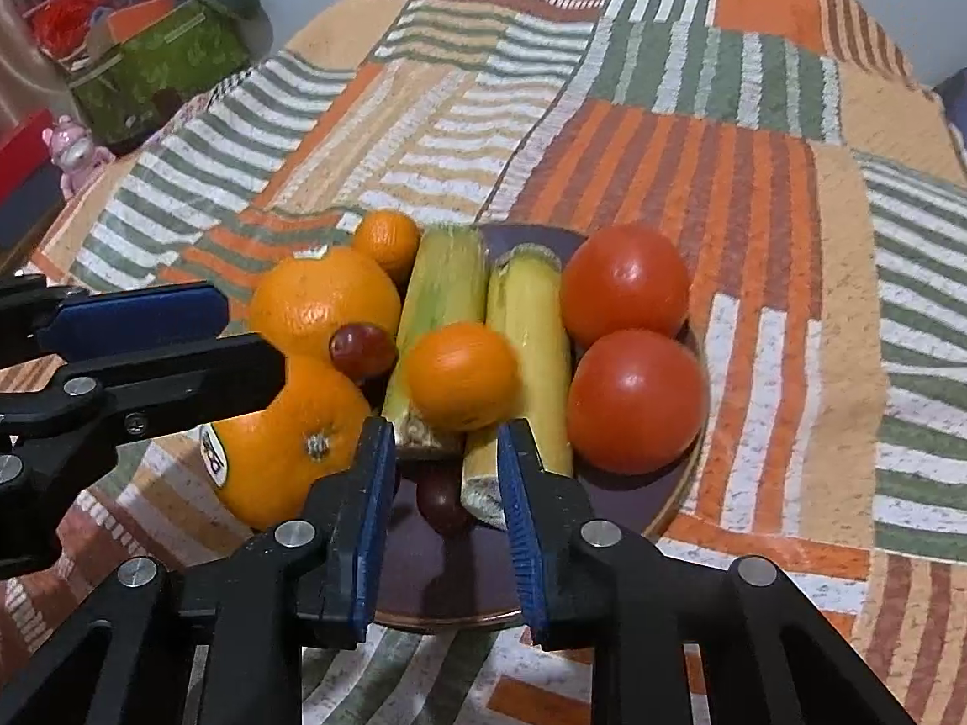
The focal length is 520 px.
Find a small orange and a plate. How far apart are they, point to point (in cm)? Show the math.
Small orange: at (462, 377), depth ≈ 15.3 cm
Plate: at (439, 585), depth ≈ 15.0 cm
Gap across the image ≈ 6.8 cm
Depth gap = 15.3 − 15.0 = 0.3 cm
Total distance = √(gap across the image² + depth gap²) = √(6.8² + 0.3²) = 6.8 cm
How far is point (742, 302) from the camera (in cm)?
21.0
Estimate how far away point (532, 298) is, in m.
0.198
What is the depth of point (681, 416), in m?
0.142
